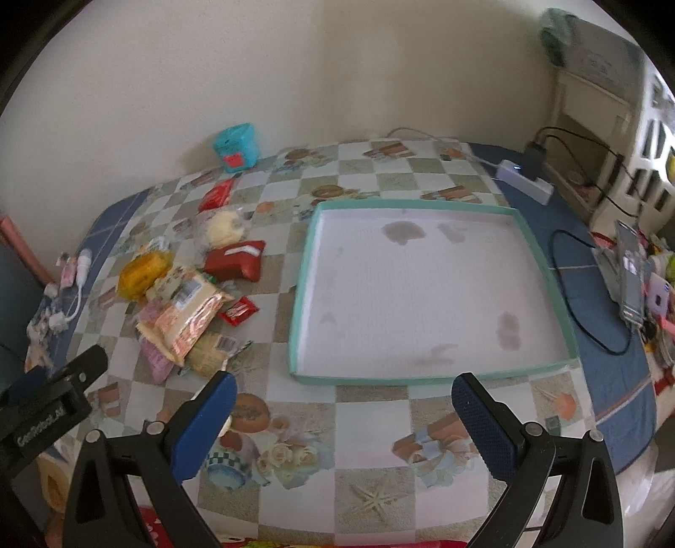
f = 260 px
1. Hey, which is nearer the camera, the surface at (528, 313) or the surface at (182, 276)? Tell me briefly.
The nearer one is the surface at (528, 313).
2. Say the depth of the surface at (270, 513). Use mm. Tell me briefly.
Somewhere near 163 mm.
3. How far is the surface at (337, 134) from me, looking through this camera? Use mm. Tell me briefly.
Somewhere near 499 mm.
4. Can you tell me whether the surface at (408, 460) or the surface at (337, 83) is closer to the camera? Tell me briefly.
The surface at (408, 460) is in front.
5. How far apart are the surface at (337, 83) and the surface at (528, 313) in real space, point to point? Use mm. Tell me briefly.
534 mm
